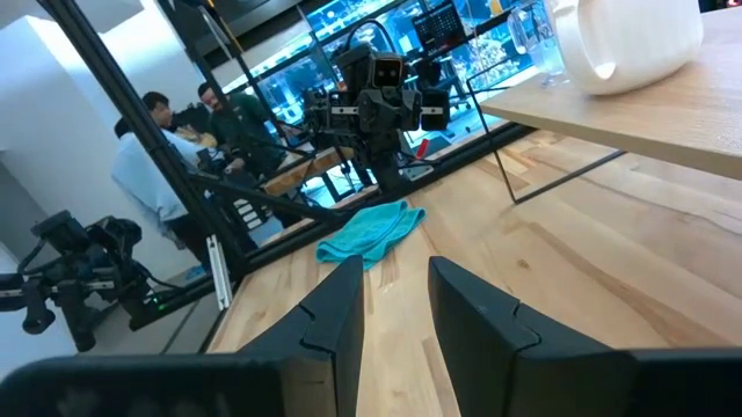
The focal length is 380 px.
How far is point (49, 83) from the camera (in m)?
3.47
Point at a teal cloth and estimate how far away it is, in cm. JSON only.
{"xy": [383, 224], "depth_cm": 63.8}
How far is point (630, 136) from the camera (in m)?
0.21
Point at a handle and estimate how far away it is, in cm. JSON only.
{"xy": [591, 71], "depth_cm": 24.9}
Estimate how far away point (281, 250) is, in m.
0.78
